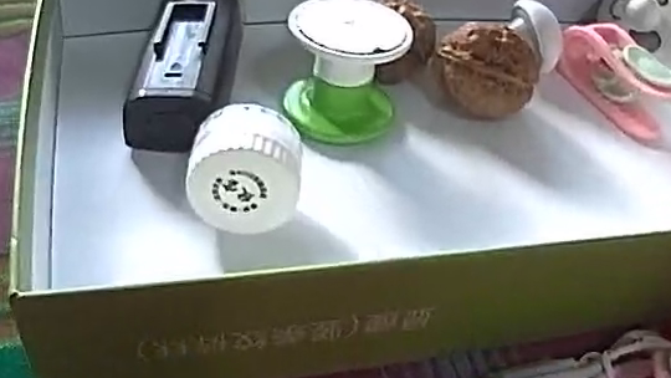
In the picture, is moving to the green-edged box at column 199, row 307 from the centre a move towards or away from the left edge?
Towards.
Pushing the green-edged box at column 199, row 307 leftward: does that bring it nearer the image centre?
No.
